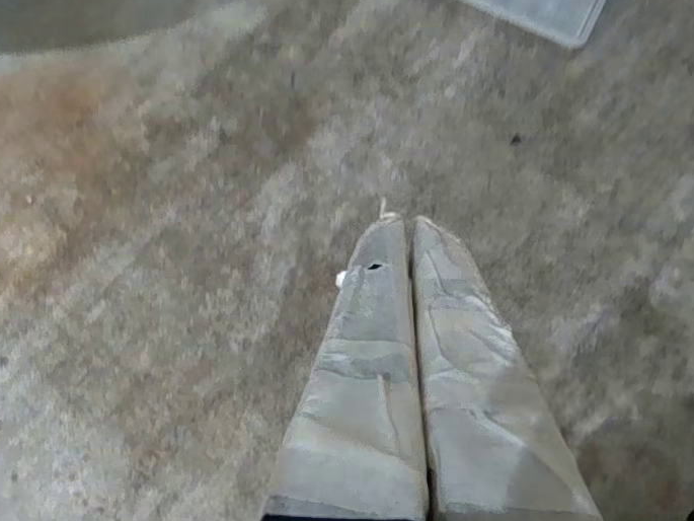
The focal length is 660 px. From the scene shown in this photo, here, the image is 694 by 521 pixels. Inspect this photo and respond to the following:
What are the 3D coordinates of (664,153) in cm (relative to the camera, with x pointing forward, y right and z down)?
(71.9, 34.7, -11.7)

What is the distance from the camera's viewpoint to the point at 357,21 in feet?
2.481

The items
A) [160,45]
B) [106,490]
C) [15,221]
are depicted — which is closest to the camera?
[106,490]

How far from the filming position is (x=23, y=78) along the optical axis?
2.400 ft

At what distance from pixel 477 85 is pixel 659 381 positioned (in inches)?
14.49

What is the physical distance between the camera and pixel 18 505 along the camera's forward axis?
61.5 cm

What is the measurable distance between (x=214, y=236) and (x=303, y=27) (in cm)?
26.6

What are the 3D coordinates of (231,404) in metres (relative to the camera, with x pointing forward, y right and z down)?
(0.642, -0.114, 0.143)

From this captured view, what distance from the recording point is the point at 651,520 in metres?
0.621

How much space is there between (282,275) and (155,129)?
0.713ft

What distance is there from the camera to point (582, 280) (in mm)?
681

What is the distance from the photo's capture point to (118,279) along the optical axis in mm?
673

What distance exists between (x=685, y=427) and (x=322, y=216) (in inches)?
16.60

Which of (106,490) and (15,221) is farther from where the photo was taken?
(15,221)

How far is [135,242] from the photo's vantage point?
0.683 metres

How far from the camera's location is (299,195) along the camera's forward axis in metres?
0.700

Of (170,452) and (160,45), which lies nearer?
(170,452)

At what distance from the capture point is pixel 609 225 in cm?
69.7

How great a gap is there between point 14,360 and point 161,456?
0.588 ft

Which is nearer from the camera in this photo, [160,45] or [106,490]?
[106,490]

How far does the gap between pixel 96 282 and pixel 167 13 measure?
0.322 m

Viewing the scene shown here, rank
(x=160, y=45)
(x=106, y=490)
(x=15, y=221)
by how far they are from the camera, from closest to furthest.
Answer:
1. (x=106, y=490)
2. (x=15, y=221)
3. (x=160, y=45)

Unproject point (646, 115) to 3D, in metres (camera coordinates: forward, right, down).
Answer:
(0.731, 0.333, -0.162)
